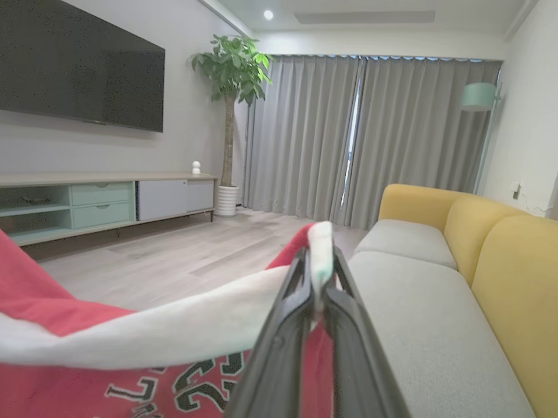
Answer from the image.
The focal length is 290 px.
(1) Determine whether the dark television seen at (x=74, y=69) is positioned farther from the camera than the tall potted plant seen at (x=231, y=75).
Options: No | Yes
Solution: No
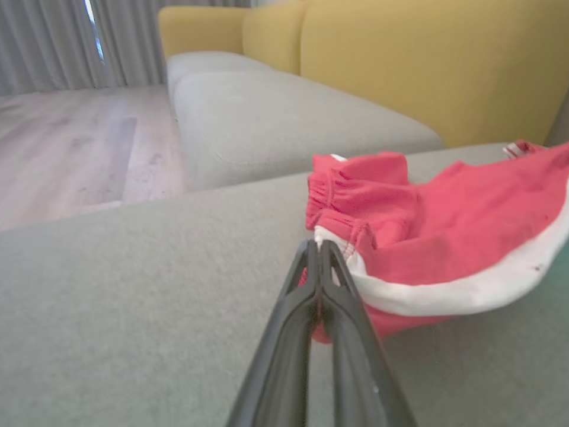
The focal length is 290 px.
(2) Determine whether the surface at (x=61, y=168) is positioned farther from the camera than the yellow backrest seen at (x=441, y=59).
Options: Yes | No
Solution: Yes
